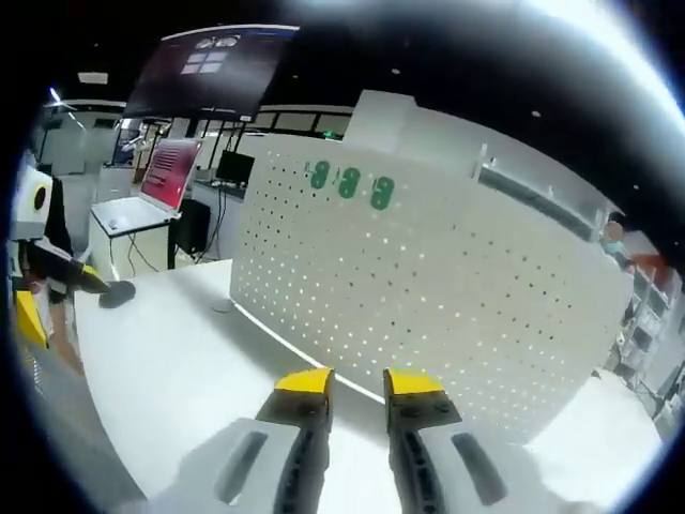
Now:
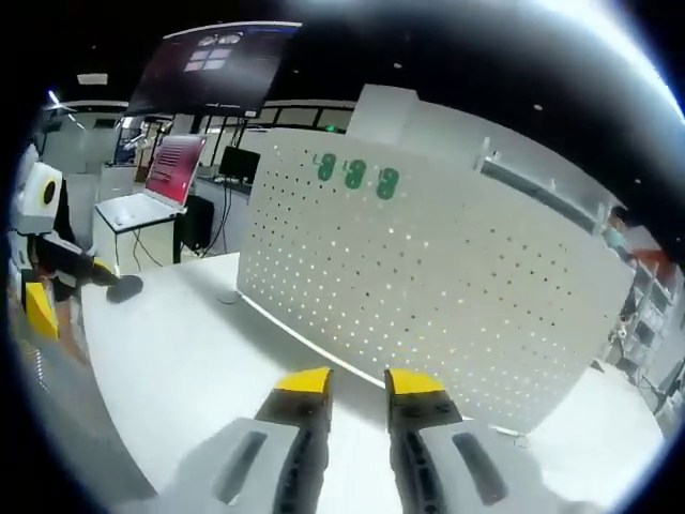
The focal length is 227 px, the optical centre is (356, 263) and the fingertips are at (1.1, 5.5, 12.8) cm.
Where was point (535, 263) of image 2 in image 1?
[534, 276]
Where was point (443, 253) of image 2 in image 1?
[439, 265]
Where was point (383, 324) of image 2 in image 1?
[377, 338]
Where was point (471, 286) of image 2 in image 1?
[468, 299]
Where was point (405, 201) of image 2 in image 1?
[400, 211]
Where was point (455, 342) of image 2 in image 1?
[451, 356]
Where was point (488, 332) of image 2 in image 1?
[485, 346]
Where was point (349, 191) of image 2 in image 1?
[342, 200]
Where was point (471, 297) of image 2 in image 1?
[468, 310]
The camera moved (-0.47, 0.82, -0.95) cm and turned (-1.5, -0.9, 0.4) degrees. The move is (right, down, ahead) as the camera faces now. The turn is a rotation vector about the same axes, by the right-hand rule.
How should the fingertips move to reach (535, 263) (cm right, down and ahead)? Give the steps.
Match in image 1: (534, 276)
Lens distortion: too large to triangulate
Depth by eye ~ 23.1 cm
Right of the camera ~ 23.8 cm
Down from the camera ~ 0.1 cm
Offset = (right, down, depth) - fingertips = (23.8, 0.1, 23.1) - (1.1, 5.5, 12.8) = (22.7, -5.4, 10.3) cm
Between the fingers? no
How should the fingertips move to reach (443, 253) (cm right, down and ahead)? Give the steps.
Match in image 1: (439, 265)
Lens distortion: small
Without the rotation = (439, 265) rotated by (1.5, 0.9, -0.4) degrees = (443, 258)
Shift in y = 258 - 253 = 5 px, too small to triangulate
Depth by eye ~ 28.3 cm
Right of the camera ~ 11.5 cm
Down from the camera ~ -1.3 cm
Offset = (right, down, depth) - fingertips = (11.5, -1.3, 28.3) - (1.1, 5.5, 12.8) = (10.4, -6.8, 15.5) cm
Between the fingers? no
